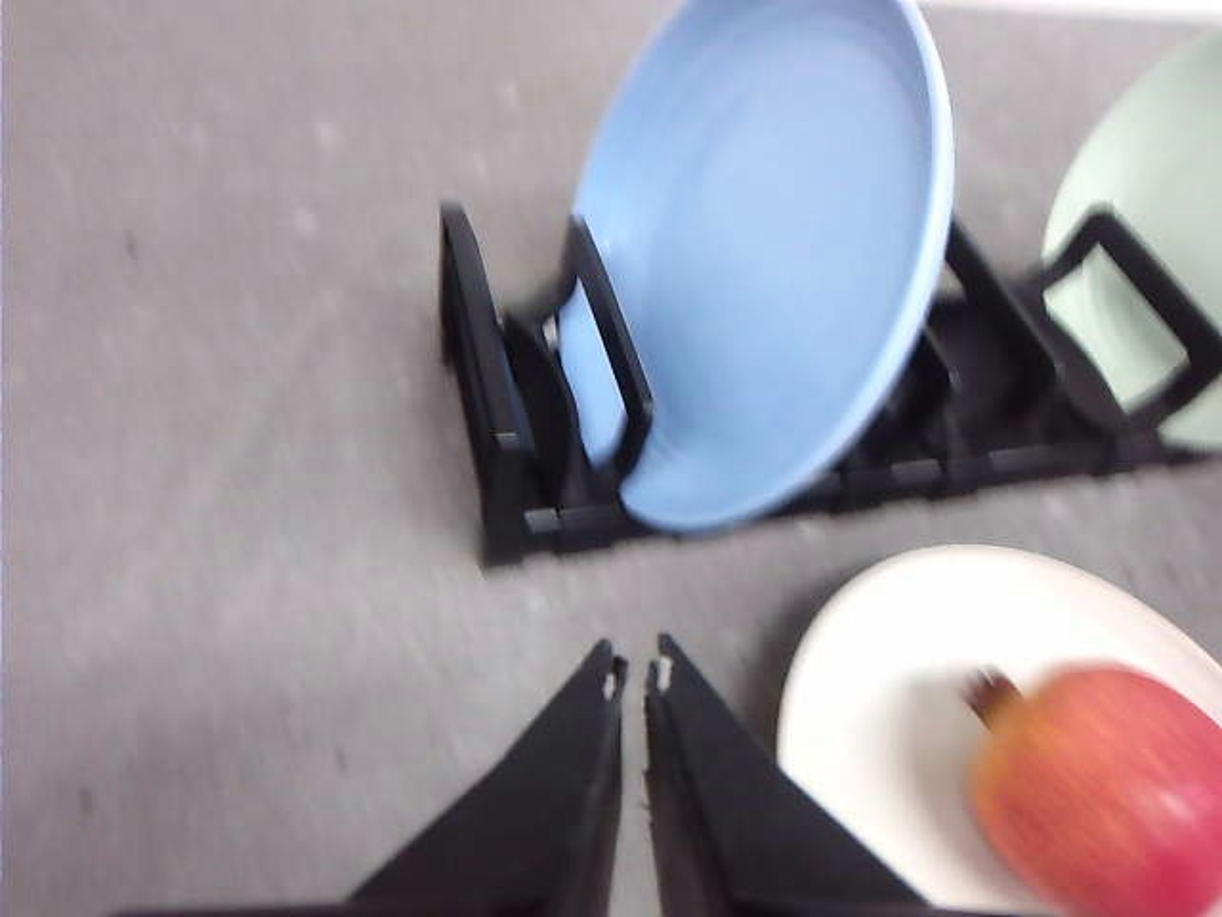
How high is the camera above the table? It's 29.9 cm up.
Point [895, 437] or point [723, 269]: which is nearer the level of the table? Point [895, 437] is lower.
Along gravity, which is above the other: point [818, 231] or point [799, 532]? Point [818, 231] is higher.
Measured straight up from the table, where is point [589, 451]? It's 2.2 cm up.
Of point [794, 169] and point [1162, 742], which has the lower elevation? It's point [1162, 742].
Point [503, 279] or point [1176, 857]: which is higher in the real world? It's point [1176, 857].
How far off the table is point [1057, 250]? Its height is 4.8 cm.
